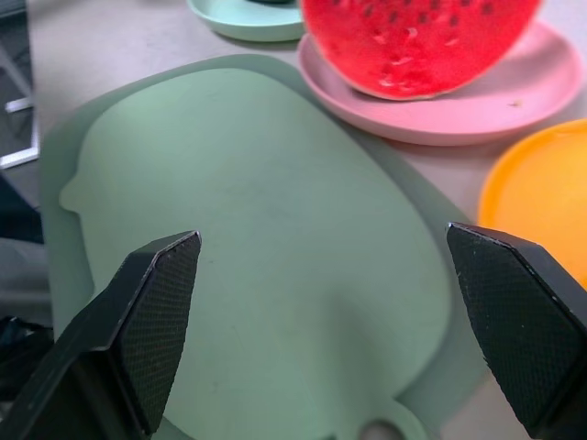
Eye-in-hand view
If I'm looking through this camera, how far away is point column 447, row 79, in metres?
Roughly 0.247 metres from the viewpoint.
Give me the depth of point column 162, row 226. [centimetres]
Maybe 20.8 centimetres.
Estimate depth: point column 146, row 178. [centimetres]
About 23.4 centimetres.
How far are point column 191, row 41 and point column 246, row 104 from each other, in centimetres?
Best guess: 13.5 centimetres.
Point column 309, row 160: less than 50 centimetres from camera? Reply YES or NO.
YES
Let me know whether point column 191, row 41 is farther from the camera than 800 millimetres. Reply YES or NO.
NO
